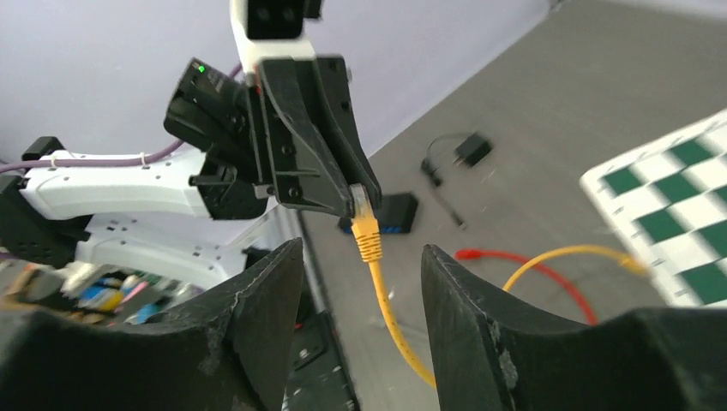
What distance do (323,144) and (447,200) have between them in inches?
15.91

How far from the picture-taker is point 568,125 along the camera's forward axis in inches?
21.56

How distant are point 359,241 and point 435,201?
419mm

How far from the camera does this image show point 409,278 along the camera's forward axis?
55.1 centimetres

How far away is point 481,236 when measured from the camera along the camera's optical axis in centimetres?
52.4

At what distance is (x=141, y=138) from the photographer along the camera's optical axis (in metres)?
0.696

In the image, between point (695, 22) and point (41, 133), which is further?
point (41, 133)

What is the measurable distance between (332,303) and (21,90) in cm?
61.3

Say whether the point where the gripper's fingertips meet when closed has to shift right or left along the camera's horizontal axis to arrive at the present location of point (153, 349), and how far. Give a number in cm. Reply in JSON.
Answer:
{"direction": "left", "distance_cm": 2.4}

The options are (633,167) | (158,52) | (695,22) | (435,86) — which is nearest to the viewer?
(633,167)

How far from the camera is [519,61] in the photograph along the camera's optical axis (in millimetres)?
692

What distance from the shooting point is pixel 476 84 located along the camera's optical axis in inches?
28.48

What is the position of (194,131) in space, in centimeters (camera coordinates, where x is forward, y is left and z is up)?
(32.1, 14.9, 6.6)

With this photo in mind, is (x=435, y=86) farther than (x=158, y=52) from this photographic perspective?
Yes

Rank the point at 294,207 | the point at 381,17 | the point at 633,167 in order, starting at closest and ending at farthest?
the point at 294,207 → the point at 633,167 → the point at 381,17

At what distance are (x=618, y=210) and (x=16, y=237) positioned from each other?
679 millimetres

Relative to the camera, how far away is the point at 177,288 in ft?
2.862

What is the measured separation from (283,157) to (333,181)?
0.061 metres

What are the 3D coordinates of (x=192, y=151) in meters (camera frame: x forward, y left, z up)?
(0.387, 0.182, 0.057)

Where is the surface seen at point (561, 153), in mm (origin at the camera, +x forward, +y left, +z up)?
(527, -279, 76)

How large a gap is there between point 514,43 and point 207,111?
0.647 metres

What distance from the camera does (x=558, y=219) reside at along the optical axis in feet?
1.555

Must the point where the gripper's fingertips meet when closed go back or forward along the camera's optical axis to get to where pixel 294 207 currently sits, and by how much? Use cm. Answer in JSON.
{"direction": "forward", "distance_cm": 10.6}

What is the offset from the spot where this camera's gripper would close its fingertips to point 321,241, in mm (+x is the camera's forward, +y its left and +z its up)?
(565, 81, -49)

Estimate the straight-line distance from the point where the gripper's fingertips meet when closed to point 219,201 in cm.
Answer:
26.8

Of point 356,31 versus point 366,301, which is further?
point 356,31

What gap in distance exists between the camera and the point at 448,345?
96 mm
